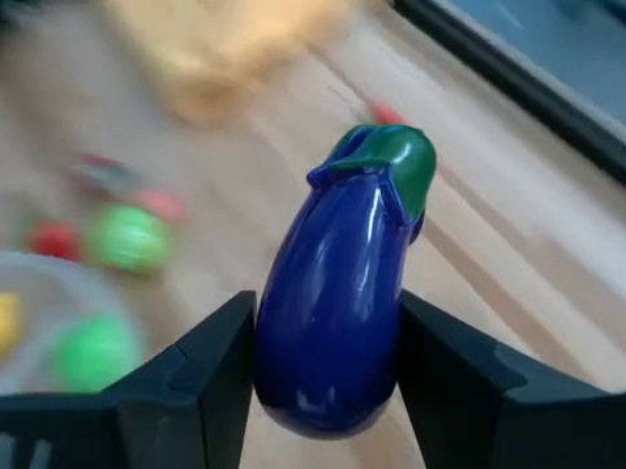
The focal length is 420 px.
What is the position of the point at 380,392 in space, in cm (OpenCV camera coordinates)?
(1.4, 3.3, 8.8)

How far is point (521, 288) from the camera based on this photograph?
0.304m

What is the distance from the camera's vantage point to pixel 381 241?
8.8 cm

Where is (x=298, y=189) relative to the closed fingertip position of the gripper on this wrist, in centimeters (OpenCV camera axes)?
(-1.6, -5.6, 23.7)

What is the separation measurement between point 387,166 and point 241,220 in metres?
0.257

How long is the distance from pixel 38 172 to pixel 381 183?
0.385m

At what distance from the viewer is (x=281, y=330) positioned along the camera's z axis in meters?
0.086

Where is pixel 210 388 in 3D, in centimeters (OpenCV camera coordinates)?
(-1.5, 2.3, 6.1)

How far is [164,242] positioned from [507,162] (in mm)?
278

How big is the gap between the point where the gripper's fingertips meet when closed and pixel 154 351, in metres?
0.229

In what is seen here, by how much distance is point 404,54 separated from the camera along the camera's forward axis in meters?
0.401

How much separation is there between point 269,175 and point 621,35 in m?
0.335

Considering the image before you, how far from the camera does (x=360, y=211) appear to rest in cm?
8.8

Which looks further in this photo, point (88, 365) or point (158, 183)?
point (158, 183)

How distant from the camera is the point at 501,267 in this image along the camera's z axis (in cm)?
31.1

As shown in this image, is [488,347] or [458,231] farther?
[458,231]

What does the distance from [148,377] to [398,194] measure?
0.059 m

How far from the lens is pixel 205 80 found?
0.361m

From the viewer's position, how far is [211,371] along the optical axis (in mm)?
64

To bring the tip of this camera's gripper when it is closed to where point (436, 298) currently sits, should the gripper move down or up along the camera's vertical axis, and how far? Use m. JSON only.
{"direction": "down", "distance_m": 0.027}

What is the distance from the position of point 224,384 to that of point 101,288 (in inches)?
11.39

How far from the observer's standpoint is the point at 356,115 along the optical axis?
0.374 metres

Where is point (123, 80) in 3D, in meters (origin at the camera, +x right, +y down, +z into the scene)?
(-0.189, -0.154, 0.409)

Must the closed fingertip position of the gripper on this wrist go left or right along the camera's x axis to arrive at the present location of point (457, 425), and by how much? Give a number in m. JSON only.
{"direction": "right", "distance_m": 0.021}

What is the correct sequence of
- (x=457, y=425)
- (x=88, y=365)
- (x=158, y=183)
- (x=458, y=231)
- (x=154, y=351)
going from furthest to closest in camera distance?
(x=158, y=183)
(x=458, y=231)
(x=154, y=351)
(x=88, y=365)
(x=457, y=425)

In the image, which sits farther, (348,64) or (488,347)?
(348,64)

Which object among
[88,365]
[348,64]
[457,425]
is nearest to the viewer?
[457,425]
